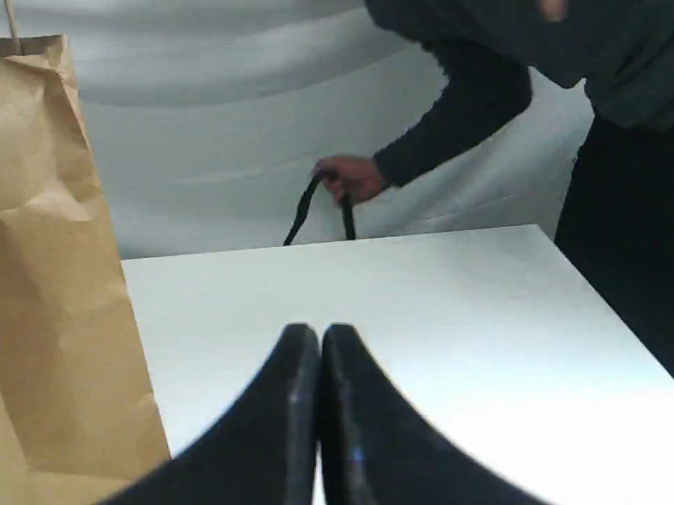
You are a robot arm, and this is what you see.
For this image, determine the depth of the spot at <111, 484>. Use metres.
The z-distance from the camera to the spot at <111, 484> is 0.353 m.
Which is the closer of the two, the spot at <150, 119> or the spot at <24, 94>?
Of the spot at <150, 119> and the spot at <24, 94>, the camera is closer to the spot at <24, 94>.
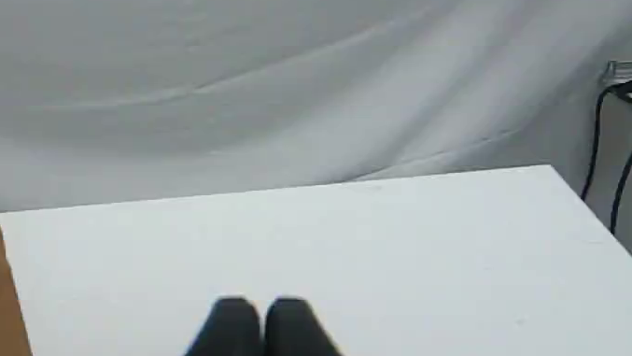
For this image, determine the depth of the spot at <412, 180>. Use metres.
The z-distance from the camera to the spot at <412, 180> is 0.702 m.
